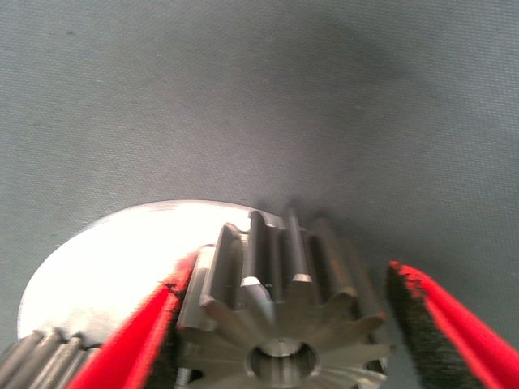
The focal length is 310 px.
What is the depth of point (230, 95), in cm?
8.5
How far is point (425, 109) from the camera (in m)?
0.086
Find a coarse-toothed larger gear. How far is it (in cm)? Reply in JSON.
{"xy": [281, 312], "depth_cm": 6.9}
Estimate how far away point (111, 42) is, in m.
0.080
